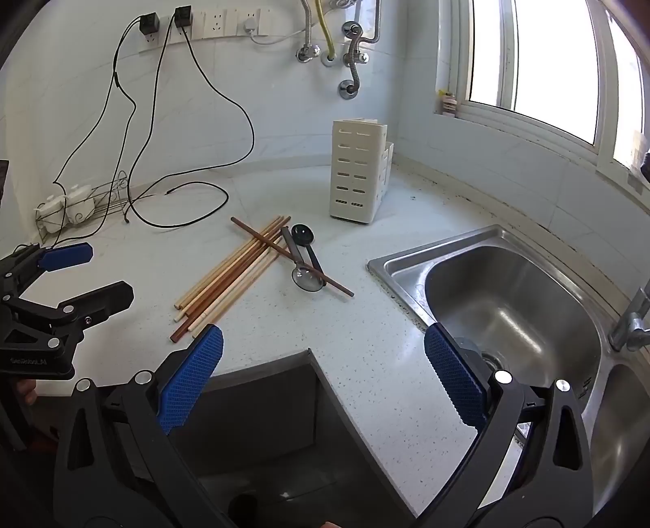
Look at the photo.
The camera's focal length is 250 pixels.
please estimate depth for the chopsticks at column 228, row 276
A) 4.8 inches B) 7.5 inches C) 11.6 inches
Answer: C
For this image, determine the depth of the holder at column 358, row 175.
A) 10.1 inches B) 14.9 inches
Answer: B
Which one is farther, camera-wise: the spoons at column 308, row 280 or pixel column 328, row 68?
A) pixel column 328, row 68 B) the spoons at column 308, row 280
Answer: A
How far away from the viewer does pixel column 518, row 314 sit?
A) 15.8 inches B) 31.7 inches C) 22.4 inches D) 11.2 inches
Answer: A
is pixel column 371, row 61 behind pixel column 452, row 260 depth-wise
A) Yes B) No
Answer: A
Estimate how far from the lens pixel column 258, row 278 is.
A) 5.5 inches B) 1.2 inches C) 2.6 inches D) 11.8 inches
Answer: D
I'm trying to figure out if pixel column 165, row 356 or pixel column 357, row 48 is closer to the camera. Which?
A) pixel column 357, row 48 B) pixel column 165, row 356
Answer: B
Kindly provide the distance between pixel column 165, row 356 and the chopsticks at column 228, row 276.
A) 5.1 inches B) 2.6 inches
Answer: A
